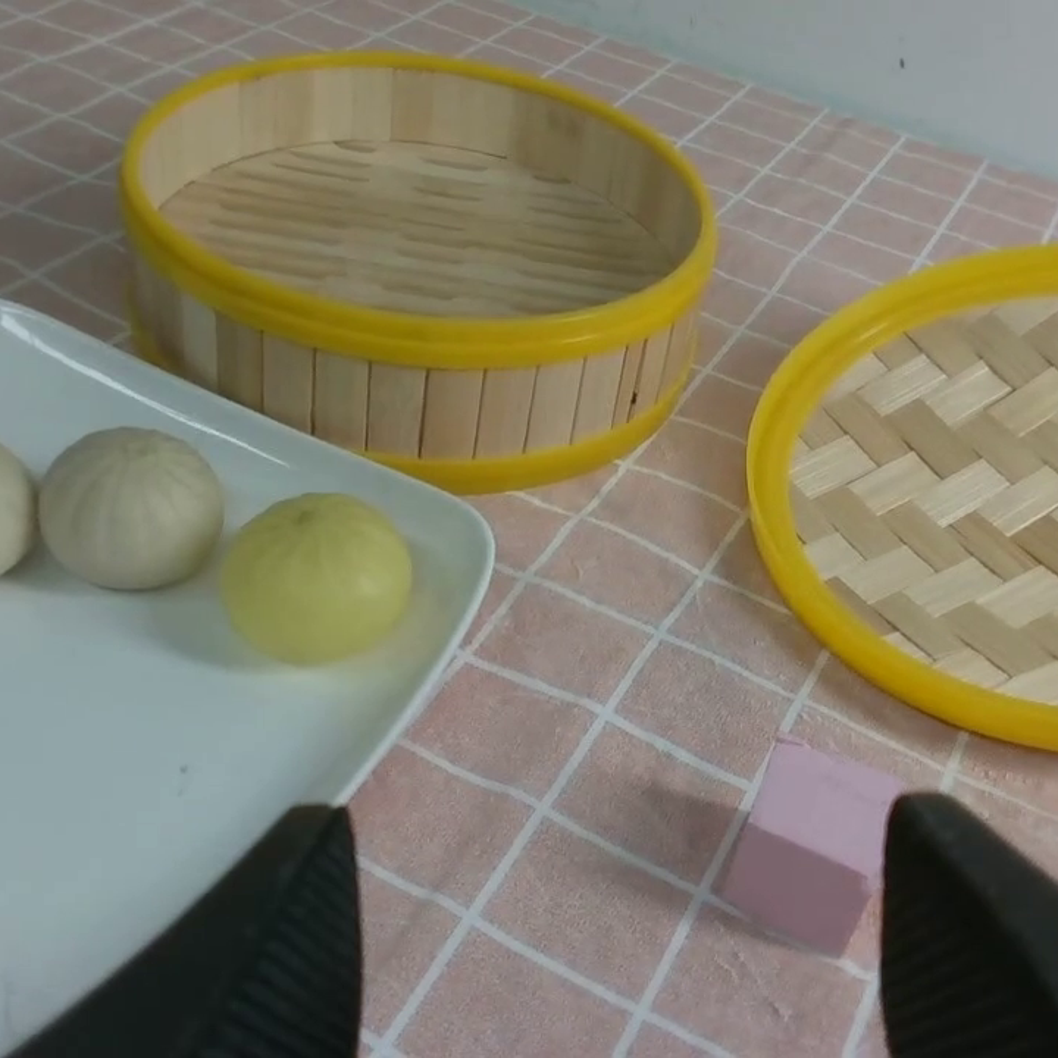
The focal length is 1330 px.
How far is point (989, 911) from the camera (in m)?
0.093
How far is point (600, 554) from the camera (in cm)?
45.3
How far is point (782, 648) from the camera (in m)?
0.430
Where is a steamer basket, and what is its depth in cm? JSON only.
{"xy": [422, 229], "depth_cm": 55.8}
